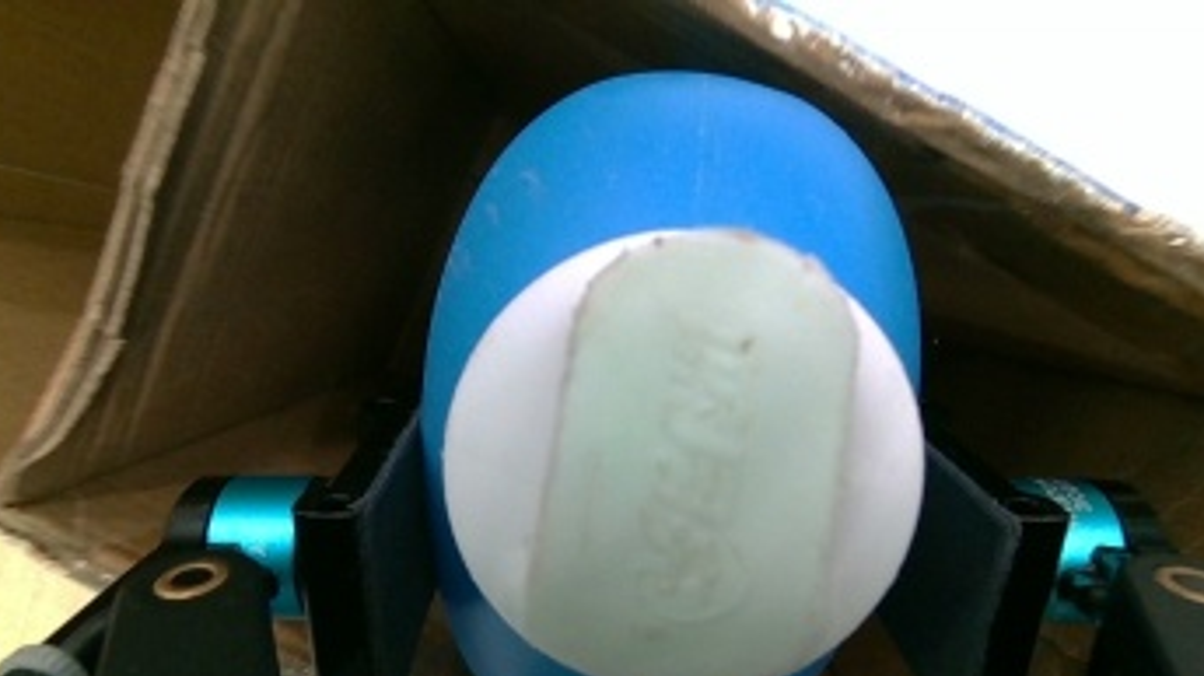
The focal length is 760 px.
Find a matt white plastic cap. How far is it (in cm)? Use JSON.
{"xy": [684, 443], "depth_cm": 6.4}
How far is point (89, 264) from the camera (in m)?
0.203
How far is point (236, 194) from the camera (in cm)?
11.1
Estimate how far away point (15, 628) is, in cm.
31.4
